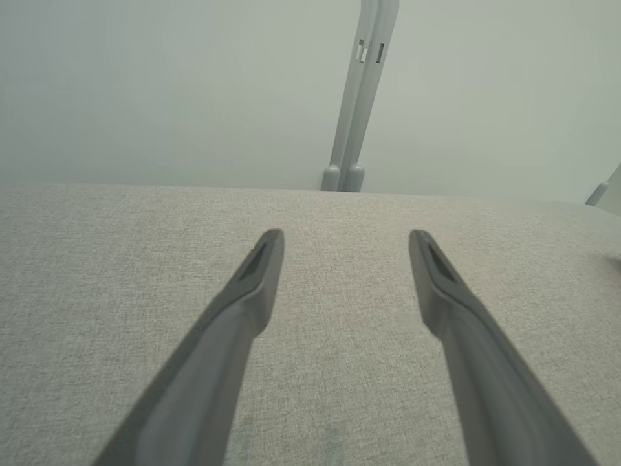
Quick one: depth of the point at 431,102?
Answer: It's roughly 63.7 centimeters from the lens.
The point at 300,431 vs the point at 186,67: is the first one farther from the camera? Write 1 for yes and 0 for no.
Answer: 0
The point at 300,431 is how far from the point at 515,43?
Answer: Straight line: 75.6 centimeters.
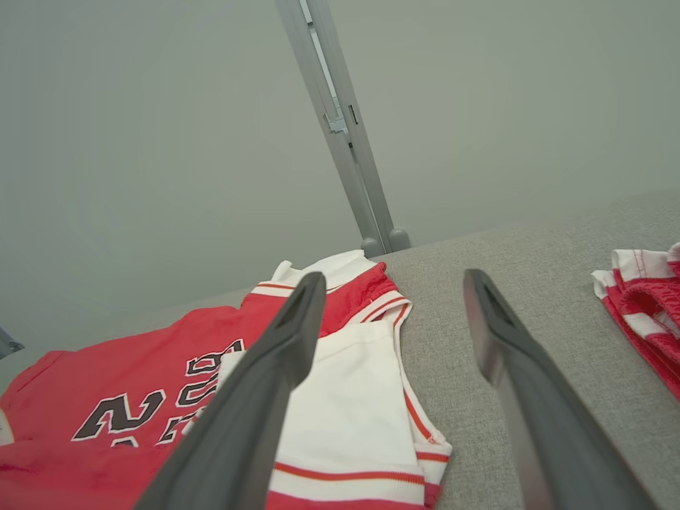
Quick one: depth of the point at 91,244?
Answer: It's roughly 71.2 centimeters from the lens.
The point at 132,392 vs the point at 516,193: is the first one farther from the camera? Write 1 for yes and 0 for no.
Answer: 0
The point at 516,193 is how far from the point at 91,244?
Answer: Straight line: 80.1 centimeters.
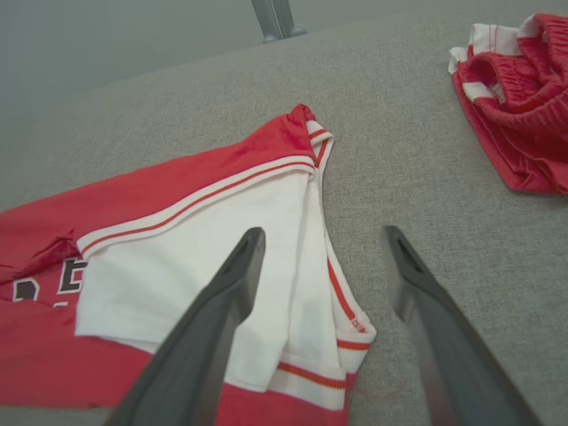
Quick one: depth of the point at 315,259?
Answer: It's roughly 16.5 centimeters from the lens.
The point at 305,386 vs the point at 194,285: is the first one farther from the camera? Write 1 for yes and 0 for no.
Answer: 0
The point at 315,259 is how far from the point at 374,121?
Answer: Straight line: 11.9 centimeters.
